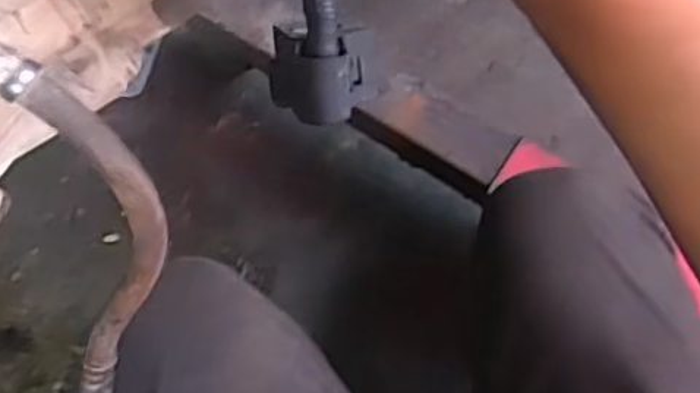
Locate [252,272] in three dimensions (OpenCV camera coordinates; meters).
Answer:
(-0.096, 0.074, 0.880)

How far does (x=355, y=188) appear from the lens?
2.976 feet

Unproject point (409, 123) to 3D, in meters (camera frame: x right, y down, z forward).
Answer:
(0.057, -0.069, 0.769)

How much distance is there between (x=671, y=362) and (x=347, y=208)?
18.13 inches

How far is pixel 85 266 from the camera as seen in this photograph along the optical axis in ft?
2.945

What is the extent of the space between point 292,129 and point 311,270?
15.6 cm

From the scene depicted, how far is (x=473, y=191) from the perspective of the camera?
75.1 cm

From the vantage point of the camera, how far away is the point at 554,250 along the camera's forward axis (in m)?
0.582

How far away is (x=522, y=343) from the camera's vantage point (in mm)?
552

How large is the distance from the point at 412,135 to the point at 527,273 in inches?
9.02

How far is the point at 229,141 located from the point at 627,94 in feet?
2.415

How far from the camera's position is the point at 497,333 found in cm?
57.1

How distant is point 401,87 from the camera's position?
0.776 metres

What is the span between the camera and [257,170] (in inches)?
36.09

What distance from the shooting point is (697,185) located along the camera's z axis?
0.736ft

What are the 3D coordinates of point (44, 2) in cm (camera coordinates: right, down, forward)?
(-11.1, -7.3, 31.6)

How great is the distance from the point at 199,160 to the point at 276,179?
0.082 m
